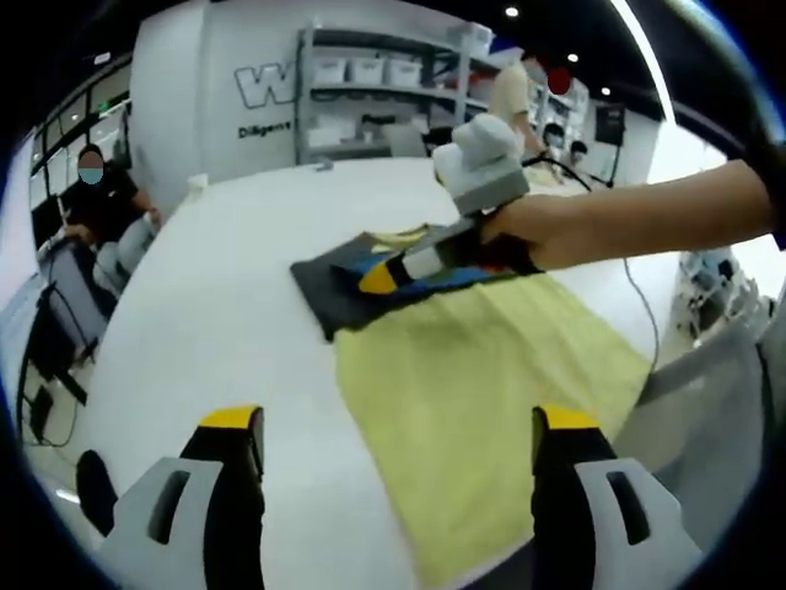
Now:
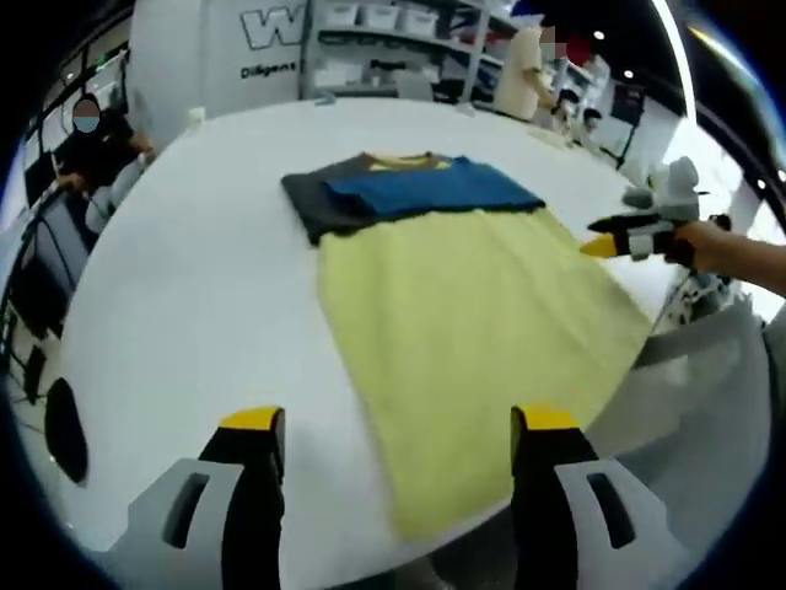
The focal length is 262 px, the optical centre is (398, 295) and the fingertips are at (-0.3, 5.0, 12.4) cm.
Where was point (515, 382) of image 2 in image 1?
[521, 444]
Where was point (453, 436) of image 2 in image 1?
[470, 496]
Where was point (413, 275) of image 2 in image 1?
[422, 363]
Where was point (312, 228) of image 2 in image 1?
[325, 322]
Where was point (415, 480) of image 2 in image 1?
[438, 534]
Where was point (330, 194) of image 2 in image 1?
[339, 283]
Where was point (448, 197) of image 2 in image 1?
[449, 275]
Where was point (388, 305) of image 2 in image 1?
[404, 396]
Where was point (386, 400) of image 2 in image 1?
[406, 479]
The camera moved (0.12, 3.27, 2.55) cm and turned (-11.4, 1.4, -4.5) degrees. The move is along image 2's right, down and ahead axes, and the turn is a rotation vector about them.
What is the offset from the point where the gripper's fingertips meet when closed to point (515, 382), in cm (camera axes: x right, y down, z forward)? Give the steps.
In image 1: (521, 444)
Lens distortion: too large to triangulate
Depth ≈ 17.0 cm
Right of the camera ≈ 8.5 cm
Down from the camera ≈ 6.4 cm
Offset = (right, down, depth) - fingertips = (8.5, 6.4, 17.0) - (-0.3, 5.0, 12.4) = (8.8, 1.4, 4.6) cm
Between the fingers? no
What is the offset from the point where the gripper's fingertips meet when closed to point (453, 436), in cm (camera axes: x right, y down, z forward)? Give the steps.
In image 1: (470, 496)
Lens distortion: too large to triangulate
Depth ≈ 14.2 cm
Right of the camera ≈ 3.4 cm
Down from the camera ≈ 8.7 cm
Offset = (right, down, depth) - fingertips = (3.4, 8.7, 14.2) - (-0.3, 5.0, 12.4) = (3.7, 3.7, 1.8) cm
Between the fingers? no
